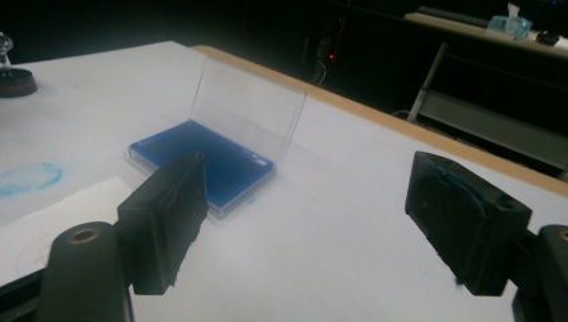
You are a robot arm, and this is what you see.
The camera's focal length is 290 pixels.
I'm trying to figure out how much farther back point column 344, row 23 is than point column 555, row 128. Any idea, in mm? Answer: 434mm
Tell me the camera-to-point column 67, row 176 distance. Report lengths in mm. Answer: 280mm
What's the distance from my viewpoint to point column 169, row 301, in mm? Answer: 198mm
